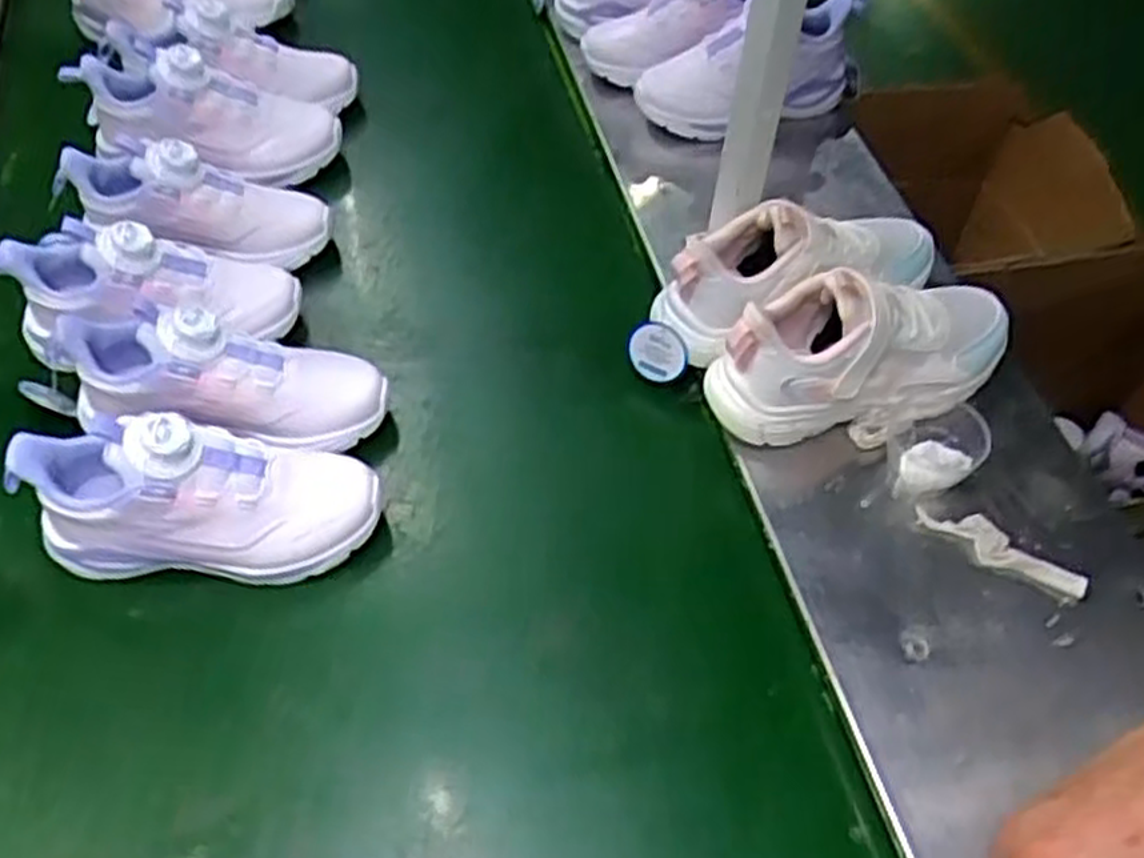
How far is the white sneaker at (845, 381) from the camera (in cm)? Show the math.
Opposite edges: (704, 373), (1009, 330)
Real size across the line of sight ≈ 21.3 cm
Apparent size = sqrt((1009 - 704)^2 + (373 - 330)^2) = 308 px
Focal length ≈ 970 px
Distance = focal length * real size / apparent size = 970 * 21.3 / 308 = 67.1 cm
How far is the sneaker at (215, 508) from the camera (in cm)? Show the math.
Opposite edges: (4, 489), (382, 501)
Real size across the line of sight ≈ 24.4 cm
Apparent size = sqrt((382 - 4)^2 + (501 - 489)^2) = 378 px
Distance = focal length * real size / apparent size = 970 * 24.4 / 378 = 62.6 cm
